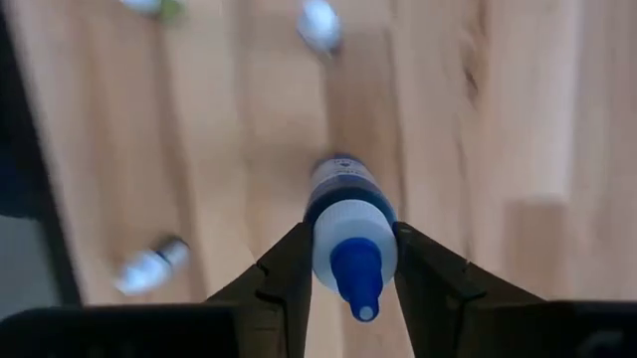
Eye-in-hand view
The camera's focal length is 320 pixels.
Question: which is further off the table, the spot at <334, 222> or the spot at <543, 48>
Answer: The spot at <334, 222>.

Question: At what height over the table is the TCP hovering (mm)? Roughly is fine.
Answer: 87 mm.

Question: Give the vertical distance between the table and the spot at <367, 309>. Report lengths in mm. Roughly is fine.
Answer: 119 mm.

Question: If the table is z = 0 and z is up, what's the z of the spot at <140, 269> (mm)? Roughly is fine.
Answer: 38 mm.

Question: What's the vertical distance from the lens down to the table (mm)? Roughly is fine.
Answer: 191 mm.

